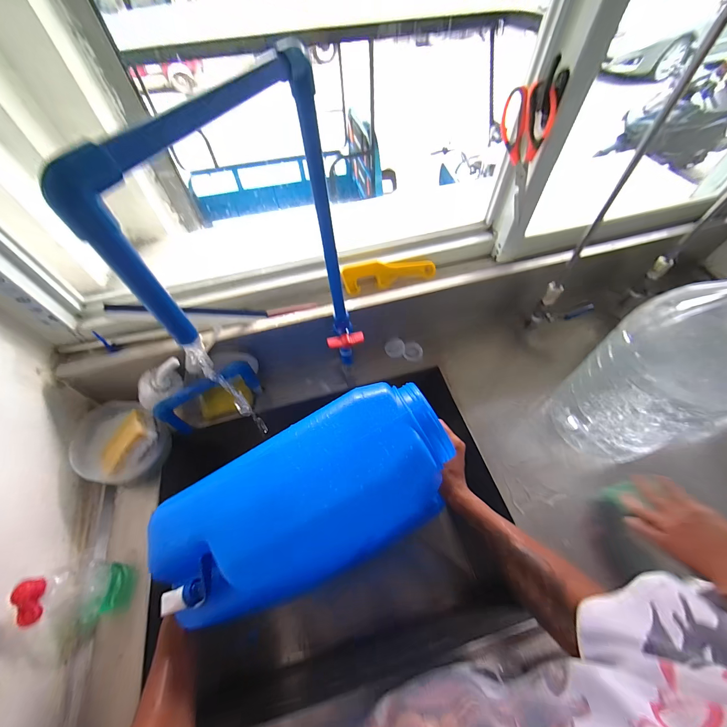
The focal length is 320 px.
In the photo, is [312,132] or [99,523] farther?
[99,523]

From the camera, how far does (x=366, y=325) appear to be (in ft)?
2.36

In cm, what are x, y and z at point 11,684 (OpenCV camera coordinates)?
(-42.2, 38.6, 37.8)

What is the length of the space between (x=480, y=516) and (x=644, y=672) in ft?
0.75

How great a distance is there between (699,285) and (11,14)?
1109mm

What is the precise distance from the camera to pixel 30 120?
585mm

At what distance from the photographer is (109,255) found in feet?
0.68

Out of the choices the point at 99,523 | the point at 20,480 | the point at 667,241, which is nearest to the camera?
the point at 20,480

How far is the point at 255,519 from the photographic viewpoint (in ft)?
1.26

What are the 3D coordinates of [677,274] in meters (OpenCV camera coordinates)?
(0.875, -0.247, 0.877)

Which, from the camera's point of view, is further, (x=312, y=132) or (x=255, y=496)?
(x=255, y=496)

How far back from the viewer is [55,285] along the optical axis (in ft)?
1.85

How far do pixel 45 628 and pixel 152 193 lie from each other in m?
0.89

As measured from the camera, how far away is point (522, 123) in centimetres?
50.5

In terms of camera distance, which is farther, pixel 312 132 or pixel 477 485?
pixel 477 485

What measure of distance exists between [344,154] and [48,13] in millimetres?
2205

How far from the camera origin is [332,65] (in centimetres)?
208.6

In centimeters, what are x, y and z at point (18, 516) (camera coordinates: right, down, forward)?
(-49.4, 21.9, 45.1)

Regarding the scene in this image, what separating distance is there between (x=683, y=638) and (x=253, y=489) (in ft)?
1.42

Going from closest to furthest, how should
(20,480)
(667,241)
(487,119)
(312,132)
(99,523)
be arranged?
1. (312,132)
2. (20,480)
3. (99,523)
4. (667,241)
5. (487,119)

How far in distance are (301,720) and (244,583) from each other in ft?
0.97

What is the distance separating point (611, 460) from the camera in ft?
1.91

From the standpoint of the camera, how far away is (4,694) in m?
0.37
